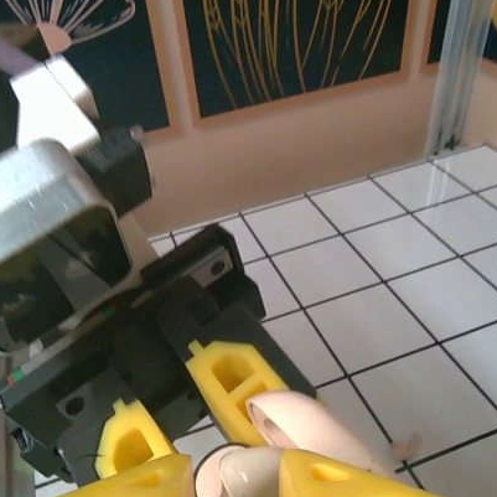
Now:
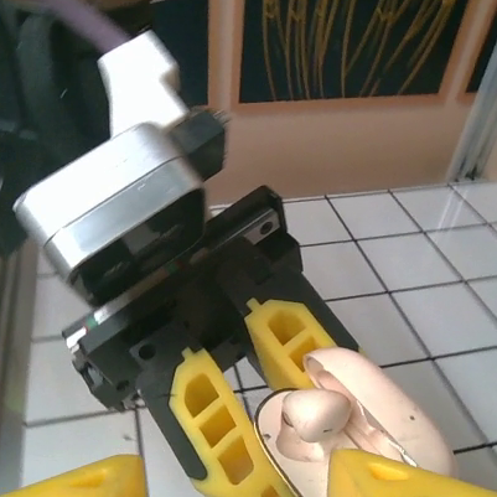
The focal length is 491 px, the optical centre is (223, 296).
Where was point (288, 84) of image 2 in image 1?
[246, 90]
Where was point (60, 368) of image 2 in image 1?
hidden
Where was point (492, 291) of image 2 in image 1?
[490, 261]
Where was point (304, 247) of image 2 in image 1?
[291, 250]
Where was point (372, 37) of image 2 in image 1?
[322, 28]
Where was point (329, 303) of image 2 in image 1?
[324, 304]
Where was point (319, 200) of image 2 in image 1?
[299, 199]
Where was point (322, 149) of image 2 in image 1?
[294, 147]
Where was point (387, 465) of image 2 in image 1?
on the gripper
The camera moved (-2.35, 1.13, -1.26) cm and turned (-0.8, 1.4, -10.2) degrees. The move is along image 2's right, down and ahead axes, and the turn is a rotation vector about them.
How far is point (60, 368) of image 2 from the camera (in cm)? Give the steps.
Same point in image 1: hidden, so can't triangulate
Estimated depth ≈ 47.7 cm
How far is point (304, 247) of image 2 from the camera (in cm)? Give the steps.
Same point in image 1: (291, 250)
Lens distortion: small
Corrected for the turn = (291, 250) rotated by (0.8, -1.4, 10.2) degrees = (287, 255)
Shift in x = 287 − 304 = -17 px
Pixels from centre = 287 − 223 = 64 px
Depth = (focal length × move right − pixels from centre × move ahead) ÷ shift = (491 × (-2.35) − 64 × (-1.26)) ÷ (-17) = (-1153.85 − (-80.64)) ÷ (-17) = -1073.21 ÷ (-17) = 63.1 cm
